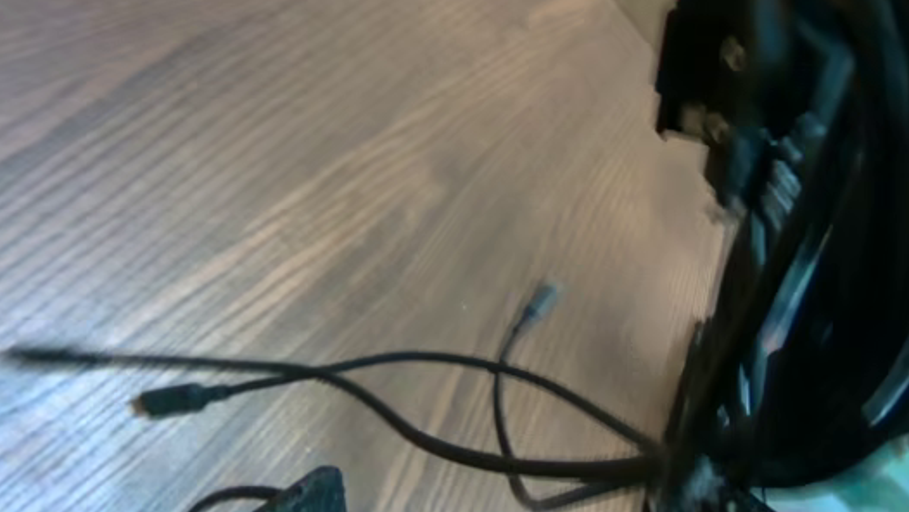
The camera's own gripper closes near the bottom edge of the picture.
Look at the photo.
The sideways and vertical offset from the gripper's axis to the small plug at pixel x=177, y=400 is 182mm left and 101mm down.
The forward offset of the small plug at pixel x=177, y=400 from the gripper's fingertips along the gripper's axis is 165mm.
